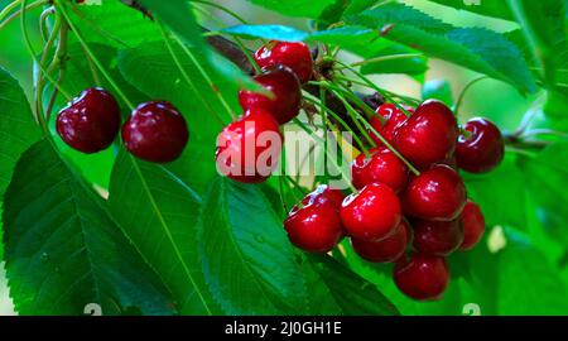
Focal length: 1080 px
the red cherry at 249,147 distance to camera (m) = 0.366
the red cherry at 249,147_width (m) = 0.022
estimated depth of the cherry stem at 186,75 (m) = 0.389
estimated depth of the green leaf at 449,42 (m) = 0.345
